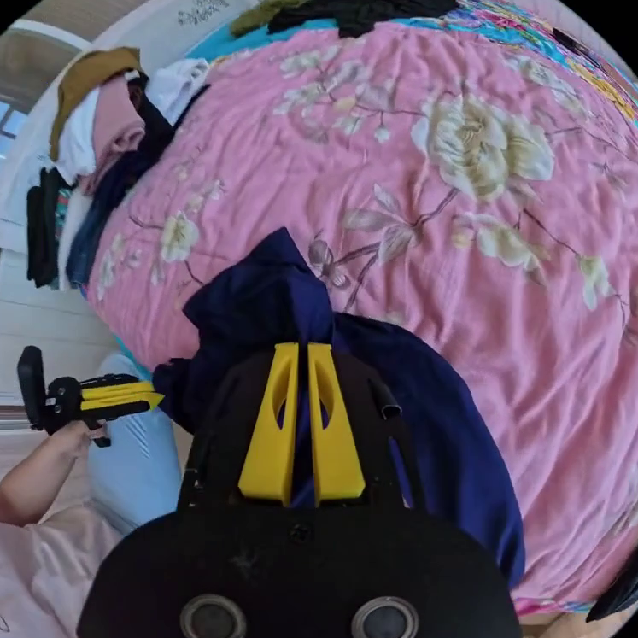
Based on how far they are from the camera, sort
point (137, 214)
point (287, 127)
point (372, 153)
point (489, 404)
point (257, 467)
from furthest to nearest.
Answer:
point (137, 214)
point (287, 127)
point (372, 153)
point (489, 404)
point (257, 467)

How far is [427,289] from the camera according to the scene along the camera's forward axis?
17.5 centimetres

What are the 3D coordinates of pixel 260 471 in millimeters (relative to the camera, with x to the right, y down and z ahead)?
(-16, 43, 57)

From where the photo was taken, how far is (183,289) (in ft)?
0.908

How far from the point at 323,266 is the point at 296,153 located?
0.163 m

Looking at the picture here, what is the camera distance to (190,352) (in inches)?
10.17

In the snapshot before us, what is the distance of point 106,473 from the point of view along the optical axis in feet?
0.801

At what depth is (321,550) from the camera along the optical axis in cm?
3.6

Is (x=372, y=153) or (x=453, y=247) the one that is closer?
(x=453, y=247)

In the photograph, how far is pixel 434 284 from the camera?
0.173m

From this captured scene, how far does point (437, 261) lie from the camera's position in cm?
17.4

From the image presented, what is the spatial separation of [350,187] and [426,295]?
0.128 metres

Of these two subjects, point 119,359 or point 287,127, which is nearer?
point 287,127

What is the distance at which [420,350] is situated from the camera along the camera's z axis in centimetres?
15.8

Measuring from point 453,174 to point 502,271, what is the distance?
0.106m

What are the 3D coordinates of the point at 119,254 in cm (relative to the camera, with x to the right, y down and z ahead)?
(-39.3, -14.2, 36.7)

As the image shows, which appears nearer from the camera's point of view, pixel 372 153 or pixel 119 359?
pixel 372 153

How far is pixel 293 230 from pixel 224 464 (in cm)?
21.7

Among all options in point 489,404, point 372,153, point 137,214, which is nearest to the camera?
point 489,404

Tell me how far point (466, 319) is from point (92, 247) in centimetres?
78.2

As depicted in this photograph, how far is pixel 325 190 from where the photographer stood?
227 millimetres

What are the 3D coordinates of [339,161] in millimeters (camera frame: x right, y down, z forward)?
(25, -171, 233)

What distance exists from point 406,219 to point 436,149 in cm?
10.2
